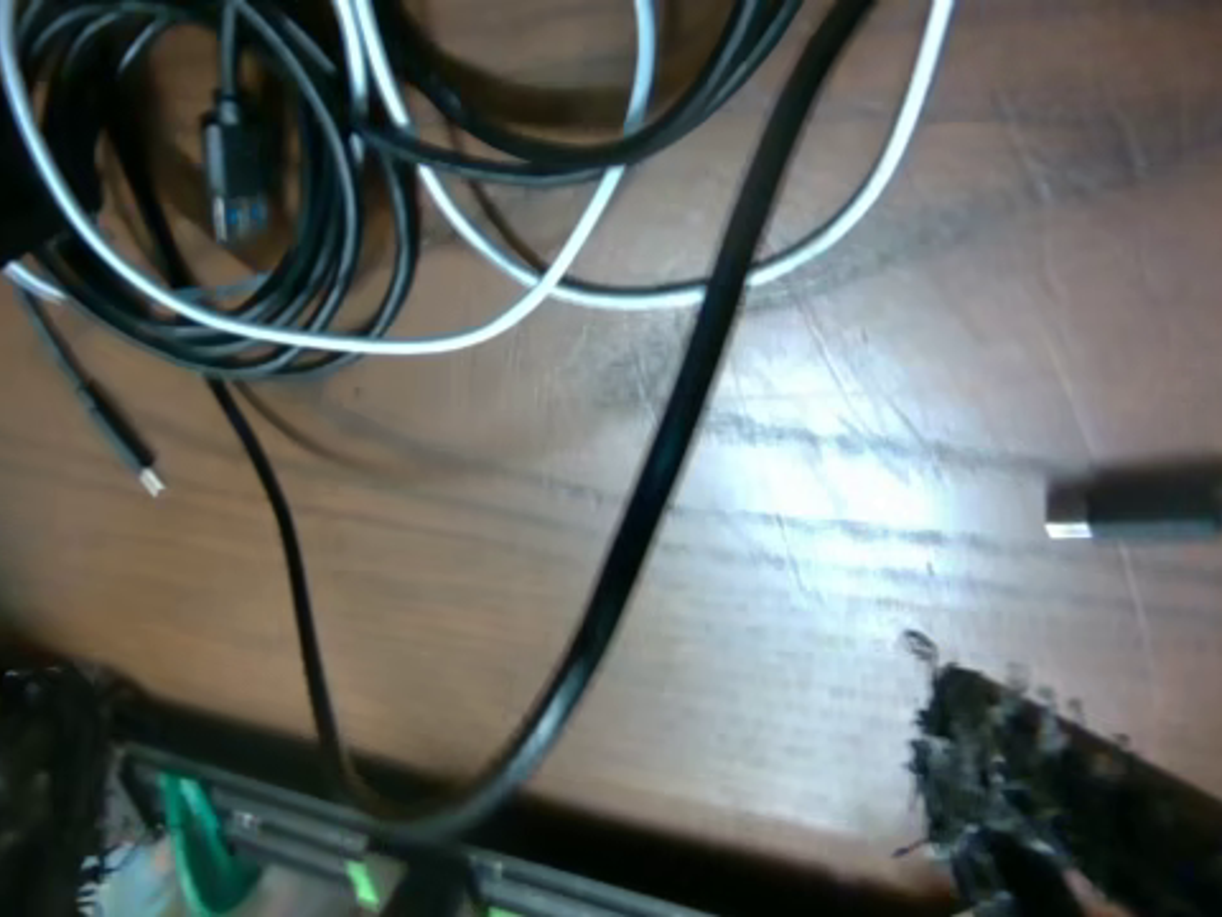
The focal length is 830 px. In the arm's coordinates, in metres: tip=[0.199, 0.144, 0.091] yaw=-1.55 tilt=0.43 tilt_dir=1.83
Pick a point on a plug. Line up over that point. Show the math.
Plug: at (232, 131)
Going straight down, the gripper lands at: (694, 392)
Error right in the picture ~ -0.105 m
Error up in the picture ~ 0.048 m
Picture right, in the arm's axes = (cos(yaw), sin(yaw)) = (cos(-1.55), sin(-1.55)) = (0.021, -1.000)
Picture up, in the arm's axes = (-sin(yaw), cos(yaw)) = (1.000, 0.021)
Move = error right * picture right + error up * picture up = -0.105 * (0.021, -1.000) + 0.048 * (1.000, 0.021) = (0.046, 0.106) m
Goal = tip + move = (0.199, 0.144) + (0.046, 0.106) = (0.245, 0.250) m
Length of the move = sqrt(0.046**2 + 0.106**2) = 0.116 m
Lined up before the move (within 0.02 m)? 0.116 >= 0.02, so no
